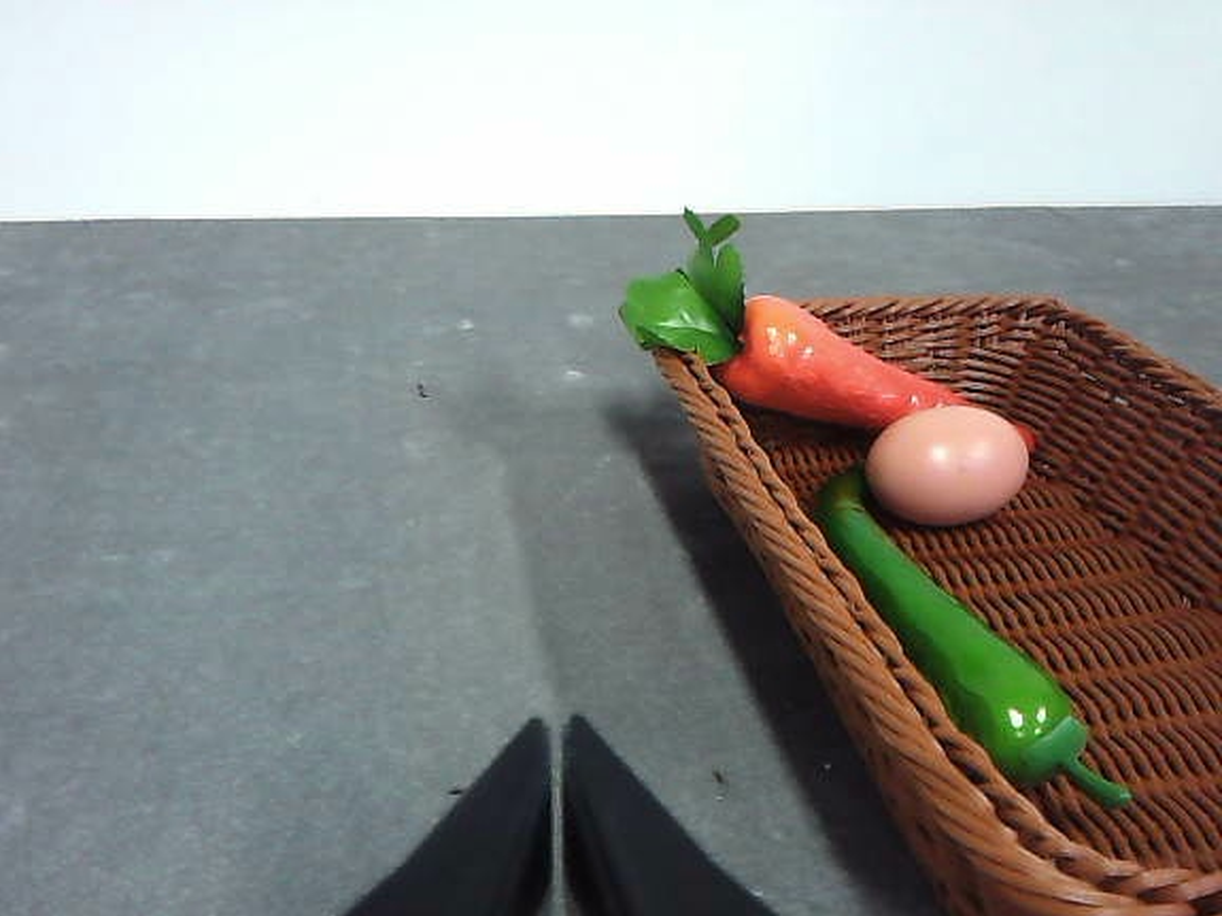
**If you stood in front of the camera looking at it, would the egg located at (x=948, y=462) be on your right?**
no

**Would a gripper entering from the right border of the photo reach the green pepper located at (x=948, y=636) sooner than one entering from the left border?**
yes

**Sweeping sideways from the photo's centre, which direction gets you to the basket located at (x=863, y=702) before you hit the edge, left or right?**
right

